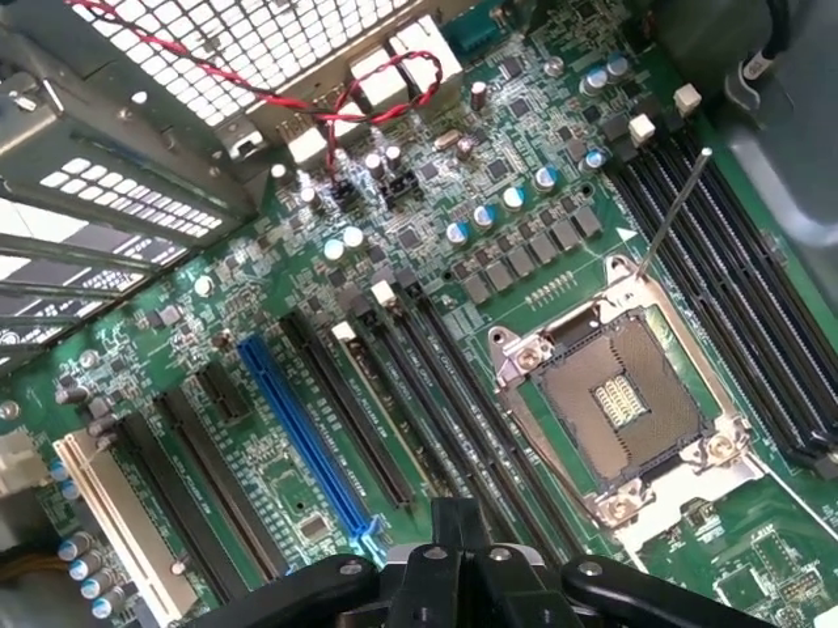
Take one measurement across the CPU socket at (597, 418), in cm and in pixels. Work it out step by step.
Real span ≈ 7.9 cm
Endpoints: (538, 454), (706, 355)
Span in pixels = √((706 - 538)² + (454 - 355)²) = 195 px
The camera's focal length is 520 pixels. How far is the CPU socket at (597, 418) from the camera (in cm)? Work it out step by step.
Depth = focal length · real span / span in pixels = 520 · 7.9 / 195 = 21.1 cm
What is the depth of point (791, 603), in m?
0.21
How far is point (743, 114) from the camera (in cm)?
19.5
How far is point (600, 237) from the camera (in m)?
0.21
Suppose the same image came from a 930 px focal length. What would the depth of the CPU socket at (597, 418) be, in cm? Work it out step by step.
Depth = focal length · real span / span in pixels = 930 · 7.9 / 195 = 37.7 cm
